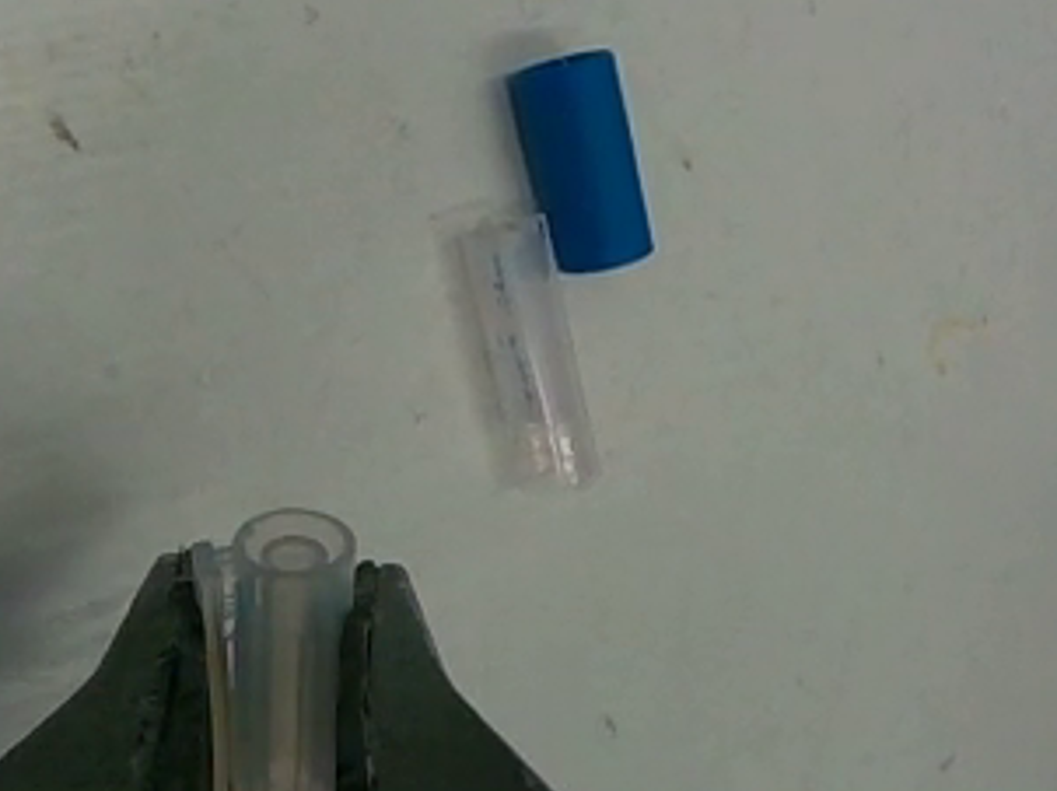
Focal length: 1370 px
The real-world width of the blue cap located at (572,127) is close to 1.5 cm.
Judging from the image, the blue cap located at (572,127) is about 3.2 cm long.
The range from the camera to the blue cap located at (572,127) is 19.7 cm.
